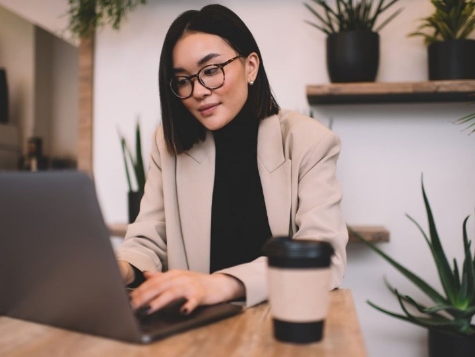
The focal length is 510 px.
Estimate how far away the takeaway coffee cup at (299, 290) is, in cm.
64.1
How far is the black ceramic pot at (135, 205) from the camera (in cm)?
232.4
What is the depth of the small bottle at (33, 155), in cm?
415.6
